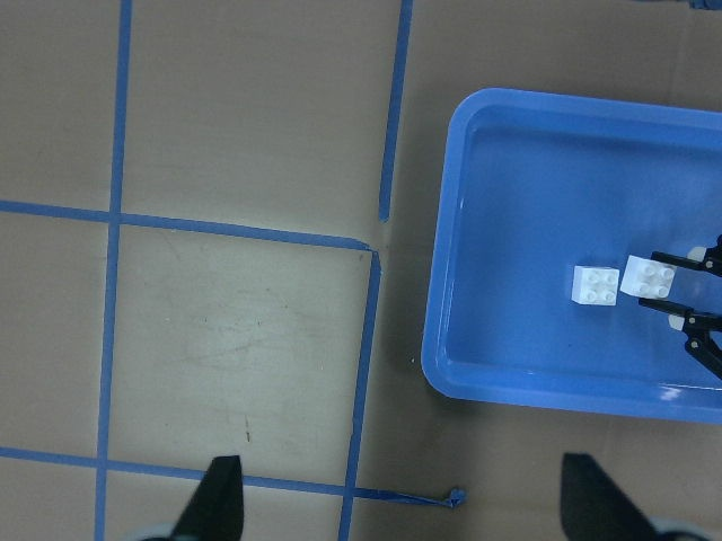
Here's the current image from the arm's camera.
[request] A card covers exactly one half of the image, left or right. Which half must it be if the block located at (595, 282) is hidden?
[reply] Right.
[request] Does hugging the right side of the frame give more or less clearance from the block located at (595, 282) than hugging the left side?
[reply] Less.
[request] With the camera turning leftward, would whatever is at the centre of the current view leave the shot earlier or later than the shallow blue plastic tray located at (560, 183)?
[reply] Later.
